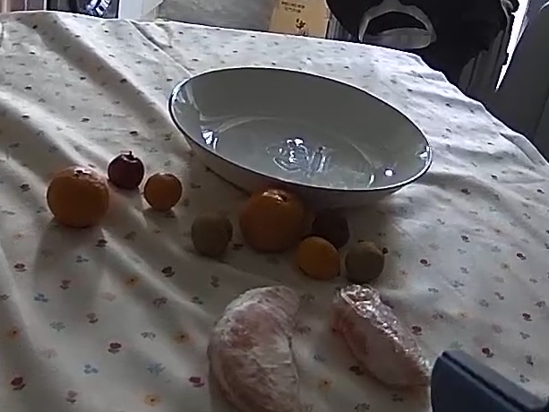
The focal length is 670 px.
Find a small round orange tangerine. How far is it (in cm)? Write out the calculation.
Location: (76, 195)
Edges: (47, 197), (108, 197)
Span in pixels = 108 − 47 = 61 px
True span ≈ 3.9 cm
Depth = focal length × true span ÷ span in pixels = 670 × 3.9 ÷ 61 = 42.8 cm
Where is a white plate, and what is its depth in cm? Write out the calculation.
Location: (324, 139)
Edges: (170, 107), (428, 166)
Span in pixels = √((428 − 170)² + (166 − 107)²) = 265 px
True span ≈ 20.4 cm
Depth = focal length × true span ÷ span in pixels = 670 × 20.4 ÷ 265 = 51.6 cm
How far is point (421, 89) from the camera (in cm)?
71.2
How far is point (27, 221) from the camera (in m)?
0.415
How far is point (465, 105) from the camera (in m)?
0.702
